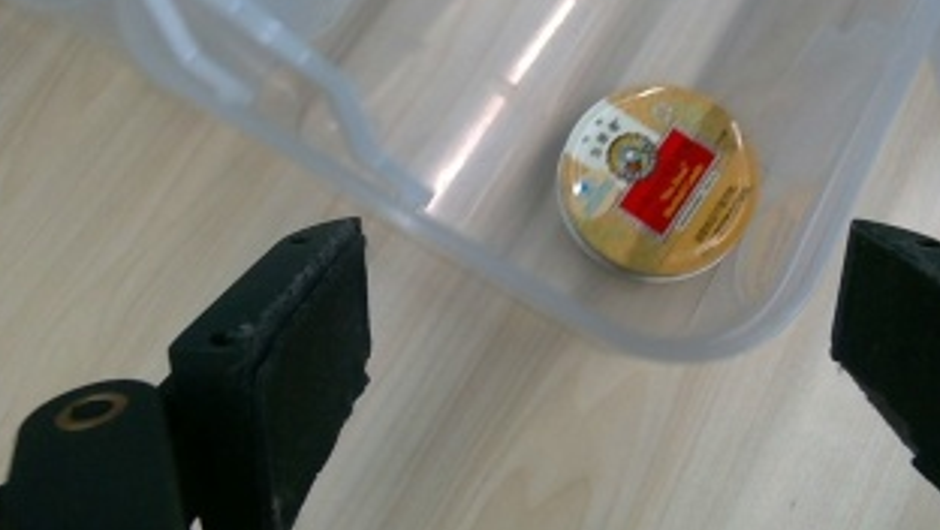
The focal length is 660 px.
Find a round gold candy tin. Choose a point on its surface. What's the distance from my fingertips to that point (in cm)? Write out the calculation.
Where the fingertips would meet: pixel (601, 260), depth ≈ 11.4 cm
Round gold candy tin: pixel (658, 164), depth ≈ 23.1 cm
Forward = object depth − fingertip depth = 23.1 − 11.4 = 11.7 cm
Right of the fingertips ≈ 3.0 cm
Down from the fingertips ≈ -2.6 cm
Straight-line distance = √(forward² + right² + down²) = √(11.7² + 3.0² + (-2.6)²) = 12.4 cm
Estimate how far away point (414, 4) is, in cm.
27.7
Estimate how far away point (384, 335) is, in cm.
24.3
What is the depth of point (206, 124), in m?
0.27
